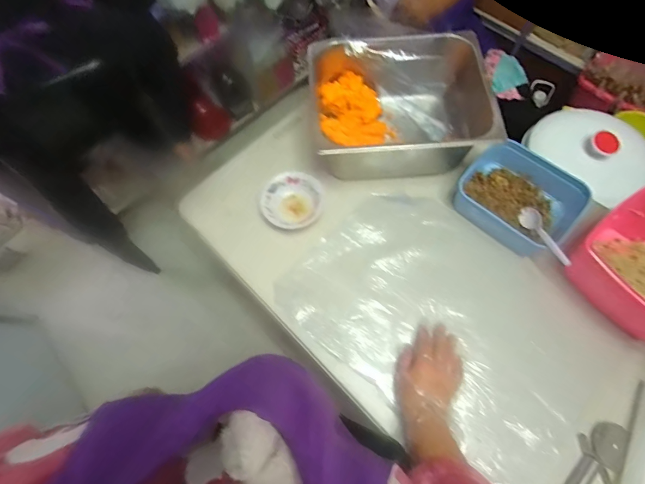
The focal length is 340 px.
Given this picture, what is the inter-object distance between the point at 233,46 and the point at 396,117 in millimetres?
1099

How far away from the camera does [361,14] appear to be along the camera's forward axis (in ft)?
5.135

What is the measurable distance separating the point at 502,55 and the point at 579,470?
108.9cm

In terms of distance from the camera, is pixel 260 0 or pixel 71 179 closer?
pixel 71 179

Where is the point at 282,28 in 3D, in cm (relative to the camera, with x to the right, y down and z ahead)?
(-18.7, -99.7, 158.0)

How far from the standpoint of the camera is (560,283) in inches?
23.46

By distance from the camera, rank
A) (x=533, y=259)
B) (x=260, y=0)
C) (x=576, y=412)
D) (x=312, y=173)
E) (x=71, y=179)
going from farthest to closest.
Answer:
(x=260, y=0) > (x=71, y=179) > (x=312, y=173) > (x=533, y=259) > (x=576, y=412)

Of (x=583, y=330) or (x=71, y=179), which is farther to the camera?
(x=71, y=179)

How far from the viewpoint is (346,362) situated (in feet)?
1.851

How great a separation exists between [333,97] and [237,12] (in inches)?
42.77

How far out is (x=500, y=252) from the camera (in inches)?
25.08

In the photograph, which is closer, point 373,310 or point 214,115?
point 373,310

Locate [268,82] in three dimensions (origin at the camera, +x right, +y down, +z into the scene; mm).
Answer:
(-263, -773, 1639)

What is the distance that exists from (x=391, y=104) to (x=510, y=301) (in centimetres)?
46.9

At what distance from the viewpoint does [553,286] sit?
1.965 ft

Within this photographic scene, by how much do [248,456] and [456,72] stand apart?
0.710m

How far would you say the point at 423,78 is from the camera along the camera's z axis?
0.691m

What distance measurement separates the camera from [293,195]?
0.683 m

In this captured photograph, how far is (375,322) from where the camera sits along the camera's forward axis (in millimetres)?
588

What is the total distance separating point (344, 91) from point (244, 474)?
2.176ft

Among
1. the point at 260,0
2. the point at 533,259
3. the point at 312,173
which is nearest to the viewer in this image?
the point at 533,259

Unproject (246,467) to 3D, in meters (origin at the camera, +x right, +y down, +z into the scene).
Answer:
(-0.046, 0.137, 0.205)

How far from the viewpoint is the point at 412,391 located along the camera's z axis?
49.6cm
